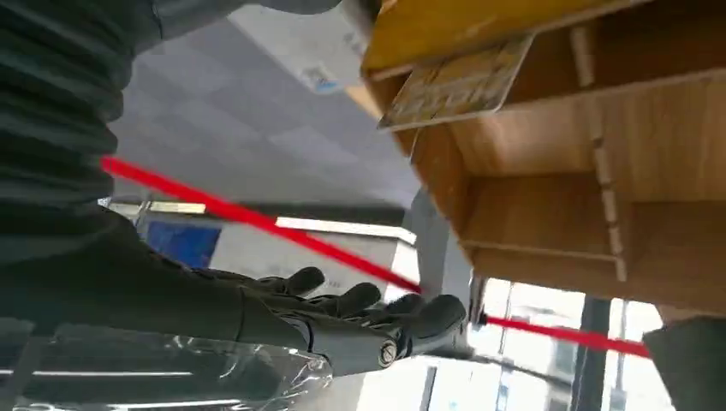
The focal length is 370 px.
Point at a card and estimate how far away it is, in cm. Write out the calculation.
Position in the image: (457, 85)
Endpoints: (386, 112), (519, 70)
Apparent size = √((519 − 386)² + (112 − 70)²) = 139 px
Actual size ≈ 5.3 cm
Distance = focal length × actual size / apparent size = 370 × 5.3 / 139 = 14.1 cm
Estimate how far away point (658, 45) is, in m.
0.129
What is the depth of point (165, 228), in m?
5.353
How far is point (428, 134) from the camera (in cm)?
23.2
